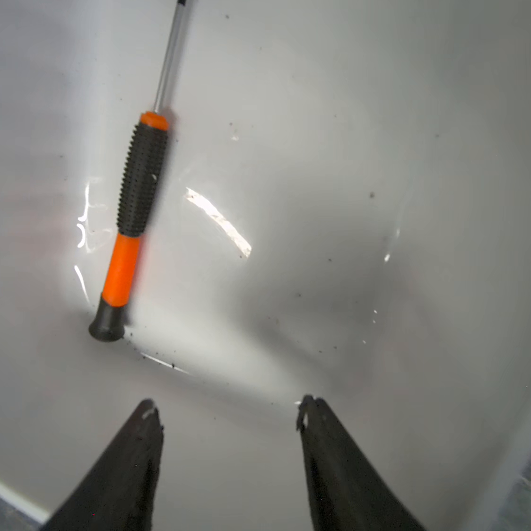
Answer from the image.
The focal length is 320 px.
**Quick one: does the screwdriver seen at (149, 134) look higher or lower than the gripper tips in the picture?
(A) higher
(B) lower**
A

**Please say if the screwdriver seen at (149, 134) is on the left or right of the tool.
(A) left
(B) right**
A

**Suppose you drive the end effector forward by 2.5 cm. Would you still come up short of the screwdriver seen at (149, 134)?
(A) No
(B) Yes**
B

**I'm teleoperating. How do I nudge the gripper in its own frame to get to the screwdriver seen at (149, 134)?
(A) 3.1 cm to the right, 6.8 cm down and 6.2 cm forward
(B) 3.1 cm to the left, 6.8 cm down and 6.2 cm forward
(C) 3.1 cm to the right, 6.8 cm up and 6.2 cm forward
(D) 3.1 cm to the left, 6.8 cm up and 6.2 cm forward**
D

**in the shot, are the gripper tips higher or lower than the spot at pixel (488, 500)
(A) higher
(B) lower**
A

